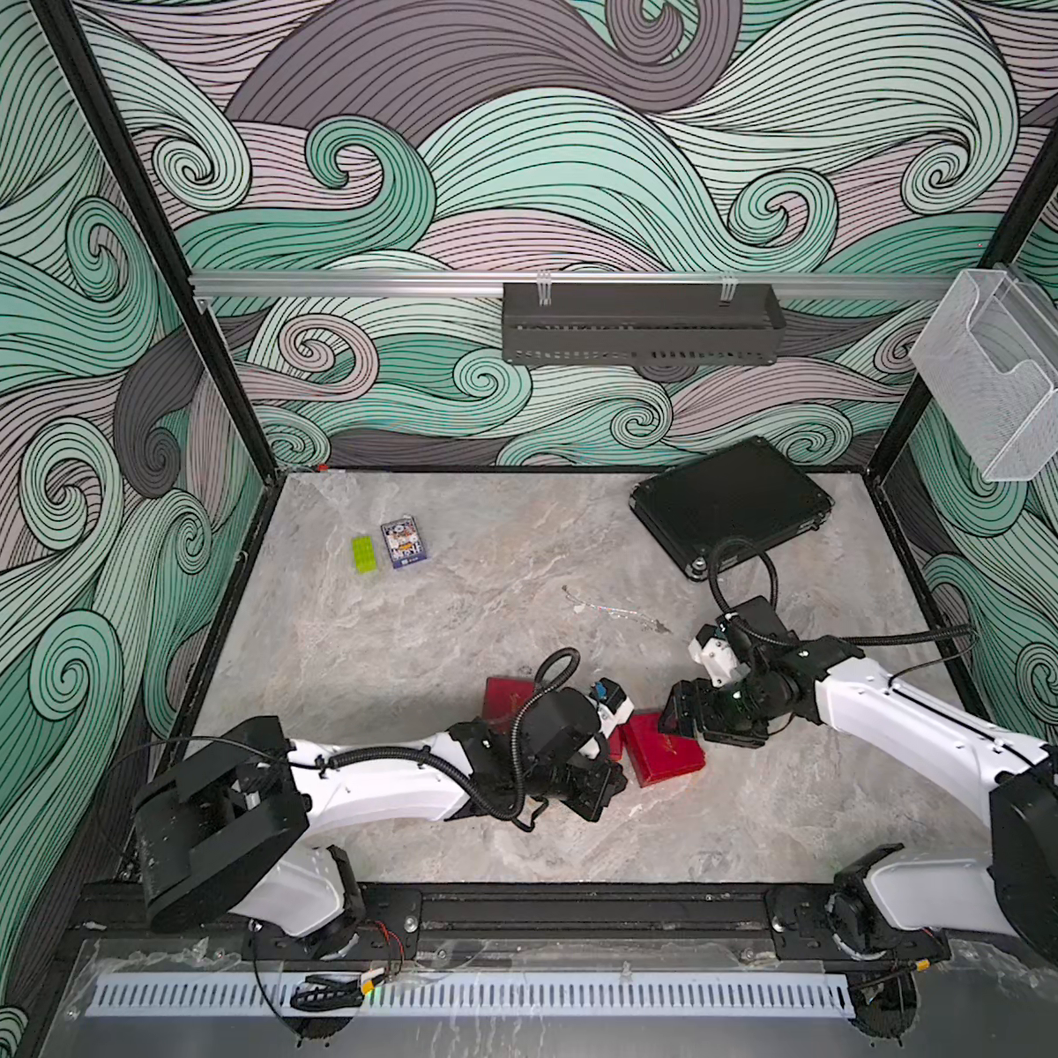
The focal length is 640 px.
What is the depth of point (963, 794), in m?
0.484
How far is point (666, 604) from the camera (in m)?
1.045
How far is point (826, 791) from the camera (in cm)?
85.2
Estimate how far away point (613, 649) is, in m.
0.996
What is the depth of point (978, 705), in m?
0.984
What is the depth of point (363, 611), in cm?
103.7
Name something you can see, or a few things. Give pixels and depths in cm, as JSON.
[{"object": "white slotted cable duct", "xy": [626, 994], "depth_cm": 70.9}, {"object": "black base rail", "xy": [787, 923], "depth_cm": 73.6}, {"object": "green small block", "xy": [365, 556], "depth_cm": 108.7}, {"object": "small card pack", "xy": [404, 541], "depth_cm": 110.4}, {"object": "black flat case", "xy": [727, 498], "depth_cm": 112.2}]
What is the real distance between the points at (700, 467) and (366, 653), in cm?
65.9
